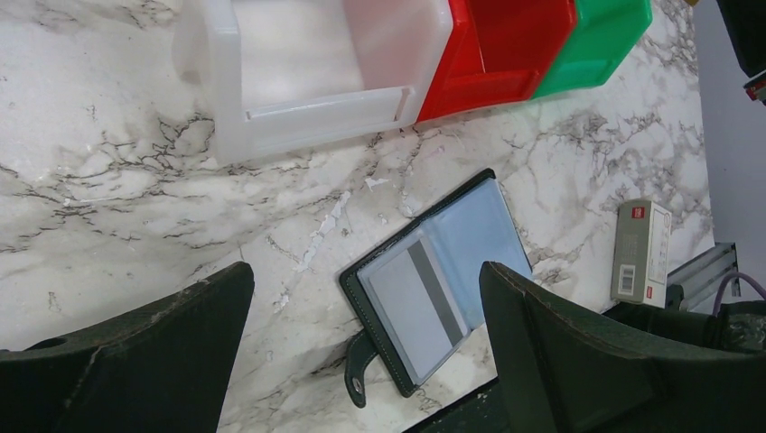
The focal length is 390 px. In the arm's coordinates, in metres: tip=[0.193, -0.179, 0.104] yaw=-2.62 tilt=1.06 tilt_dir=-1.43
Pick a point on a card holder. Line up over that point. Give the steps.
Card holder: pixel (410, 284)
Spot straight below the gripper: (283, 263)
Gap right in the image: about 0.085 m
Gap up in the image: about -0.017 m
Image right, in the arm's axes = (cos(yaw), sin(yaw)) = (cos(-2.62), sin(-2.62)) = (-0.867, -0.498)
Image up, in the arm's axes = (-sin(yaw), cos(yaw)) = (0.498, -0.867)
Move = gap right * image right + gap up * image up = 0.085 * (-0.867, -0.498) + (-0.017) * (0.498, -0.867) = (-0.082, -0.028) m
Goal = tip + move = (0.193, -0.179) + (-0.082, -0.028) = (0.111, -0.207) m
Distance to move = sqrt((-0.082)^2 + (-0.028)^2) = 0.087 m
Lined up to begin with (within 0.02 m)? 0.087 >= 0.02, so no
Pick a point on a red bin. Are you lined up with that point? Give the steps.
Red bin: pixel (509, 35)
Spot straight below the gripper: (283, 263)
Gap right in the image: about 0.161 m
Gap up in the image: about 0.172 m
Image right, in the arm's axes = (cos(yaw), sin(yaw)) = (cos(-2.62), sin(-2.62)) = (-0.867, -0.498)
Image up, in the arm's axes = (-sin(yaw), cos(yaw)) = (0.498, -0.867)
Move = gap right * image right + gap up * image up = 0.161 * (-0.867, -0.498) + 0.172 * (0.498, -0.867) = (-0.054, -0.229) m
Goal = tip + move = (0.193, -0.179) + (-0.054, -0.229) = (0.139, -0.408) m
Distance to move = sqrt((-0.054)^2 + (-0.229)^2) = 0.235 m
Lined up (within 0.02 m)? 0.235 >= 0.02, so no
